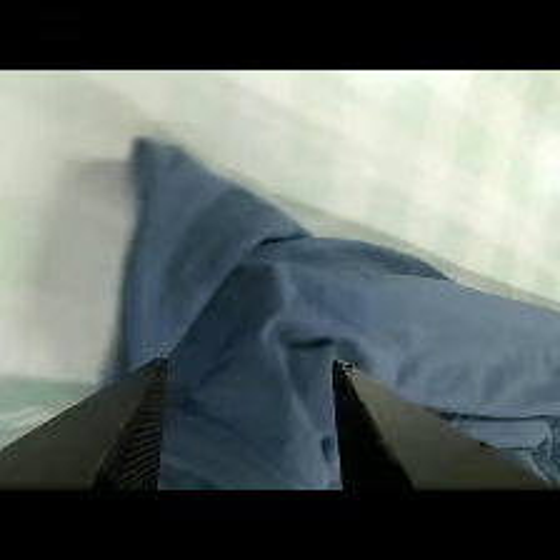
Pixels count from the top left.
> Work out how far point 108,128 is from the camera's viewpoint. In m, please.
0.274
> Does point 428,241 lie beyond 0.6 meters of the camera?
no
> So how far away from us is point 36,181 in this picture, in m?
0.256
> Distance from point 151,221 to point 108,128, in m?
0.046
